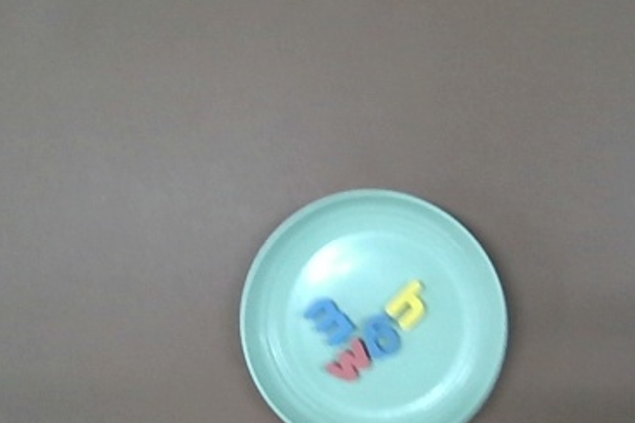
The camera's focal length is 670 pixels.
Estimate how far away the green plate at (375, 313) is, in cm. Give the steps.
Actual size ≈ 20.0 cm
Edge pixels: (240, 323), (506, 323)
Apparent size = 506 - 240 = 266 px
Distance = focal length · actual size / apparent size = 670 · 20.0 / 266 = 50.4 cm
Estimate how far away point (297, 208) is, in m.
0.53
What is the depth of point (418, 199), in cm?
49.0
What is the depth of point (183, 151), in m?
0.53
